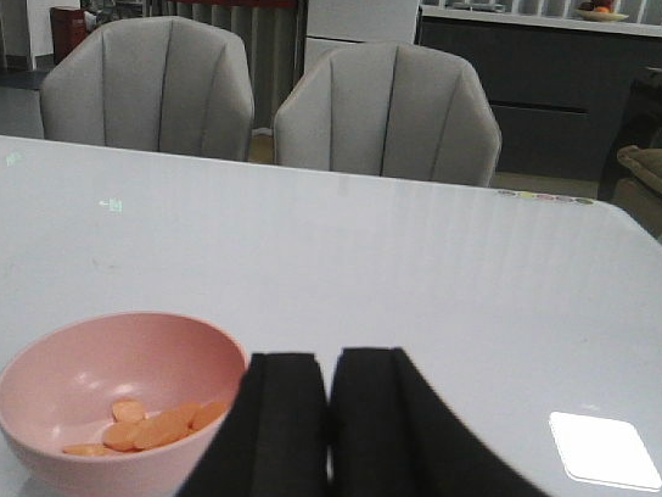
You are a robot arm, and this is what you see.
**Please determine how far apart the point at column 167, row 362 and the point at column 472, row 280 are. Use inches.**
13.4 inches

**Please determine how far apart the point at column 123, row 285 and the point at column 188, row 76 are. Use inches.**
37.1 inches

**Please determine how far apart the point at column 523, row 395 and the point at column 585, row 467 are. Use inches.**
2.8 inches

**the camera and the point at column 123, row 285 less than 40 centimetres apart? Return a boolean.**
false

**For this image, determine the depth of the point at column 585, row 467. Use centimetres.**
39.1 centimetres

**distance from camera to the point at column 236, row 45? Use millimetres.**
1369 millimetres

